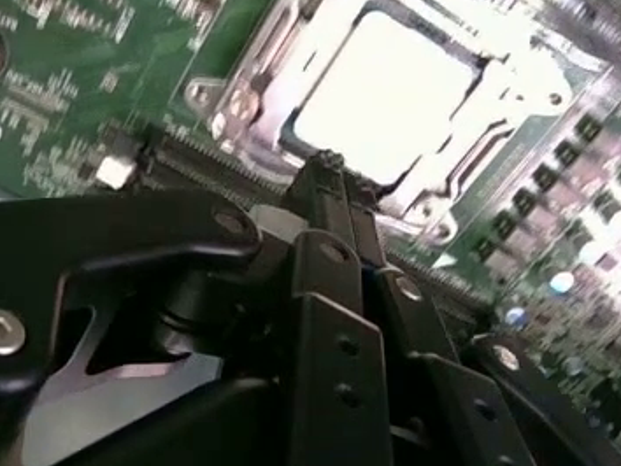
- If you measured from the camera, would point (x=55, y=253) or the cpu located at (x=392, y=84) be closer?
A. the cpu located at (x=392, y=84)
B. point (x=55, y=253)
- B
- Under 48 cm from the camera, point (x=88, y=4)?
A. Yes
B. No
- A
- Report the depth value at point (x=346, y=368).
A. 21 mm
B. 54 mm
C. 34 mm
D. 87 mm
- D
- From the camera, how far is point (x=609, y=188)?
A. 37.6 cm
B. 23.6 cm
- B
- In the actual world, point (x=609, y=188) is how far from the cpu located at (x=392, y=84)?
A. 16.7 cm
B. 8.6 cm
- B
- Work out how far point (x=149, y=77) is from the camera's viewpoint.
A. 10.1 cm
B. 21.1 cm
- B
